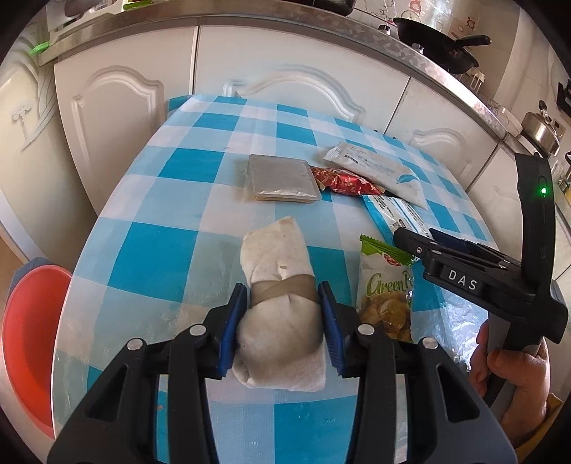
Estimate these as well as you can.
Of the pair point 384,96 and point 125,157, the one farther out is point 125,157.
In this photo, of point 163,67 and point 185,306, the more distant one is point 163,67.
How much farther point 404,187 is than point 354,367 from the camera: 6.7 inches.
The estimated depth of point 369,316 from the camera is 4.9 inches.
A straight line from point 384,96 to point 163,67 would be 17.2 inches long.
